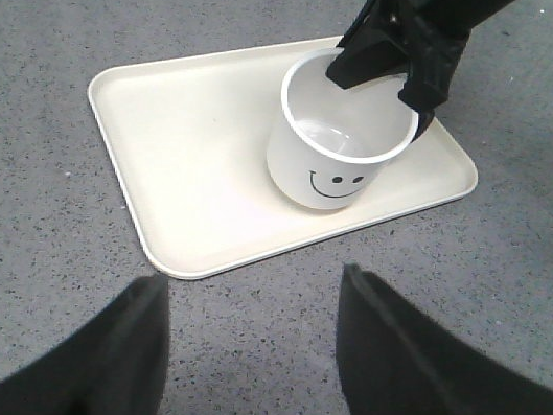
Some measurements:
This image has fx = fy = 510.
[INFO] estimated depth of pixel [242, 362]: 13.1 inches
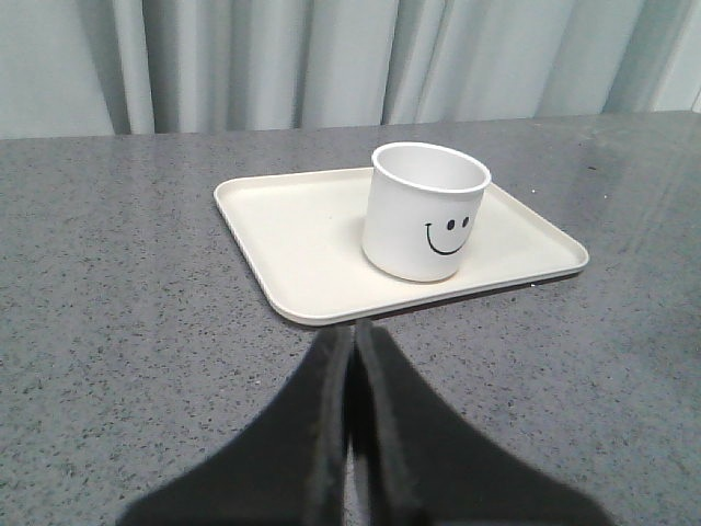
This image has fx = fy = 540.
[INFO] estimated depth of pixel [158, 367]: 12.7 inches
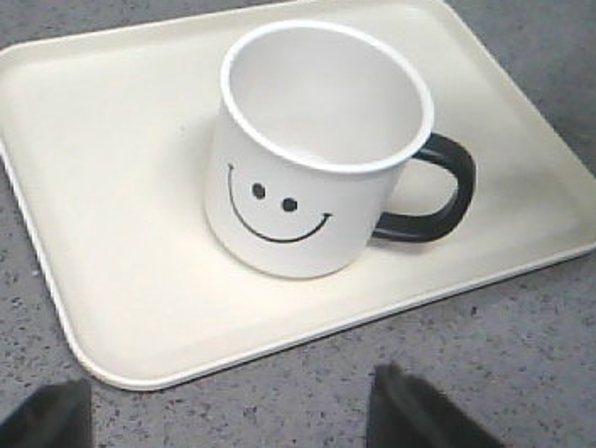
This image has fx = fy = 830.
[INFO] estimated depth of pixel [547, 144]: 19.6 inches
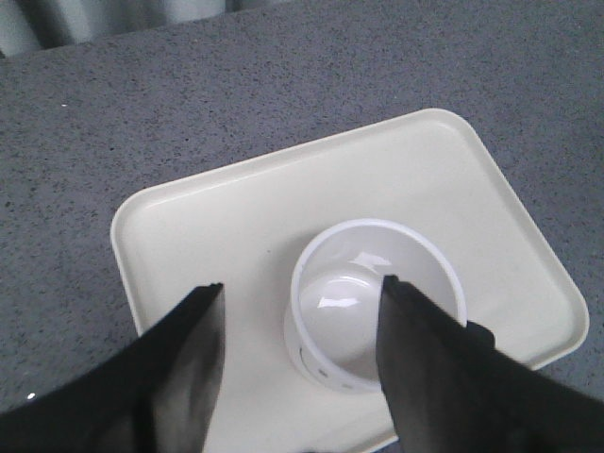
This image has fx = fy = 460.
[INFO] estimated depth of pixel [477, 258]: 14.2 inches
